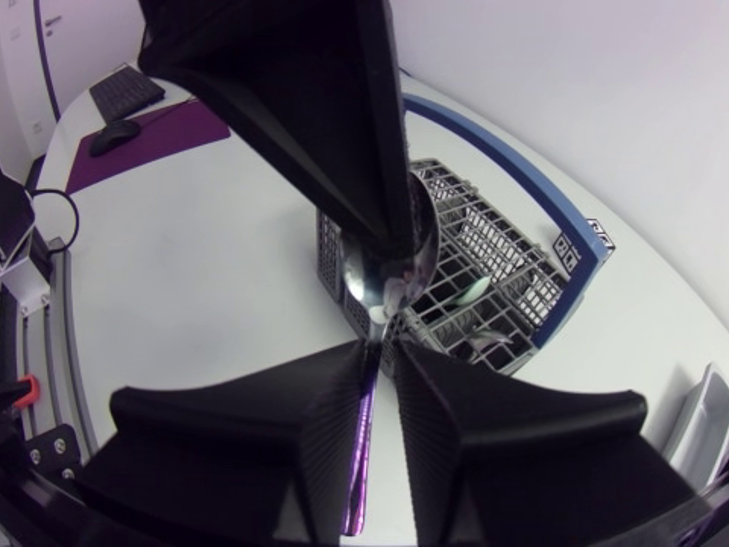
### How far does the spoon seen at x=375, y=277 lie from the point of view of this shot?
0.103 meters

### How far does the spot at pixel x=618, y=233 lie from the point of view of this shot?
0.516 meters

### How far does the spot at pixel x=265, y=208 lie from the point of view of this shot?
0.456 meters

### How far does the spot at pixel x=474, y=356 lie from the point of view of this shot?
0.216 meters

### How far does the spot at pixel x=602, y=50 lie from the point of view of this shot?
0.429 meters

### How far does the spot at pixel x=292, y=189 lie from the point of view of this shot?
0.488 meters

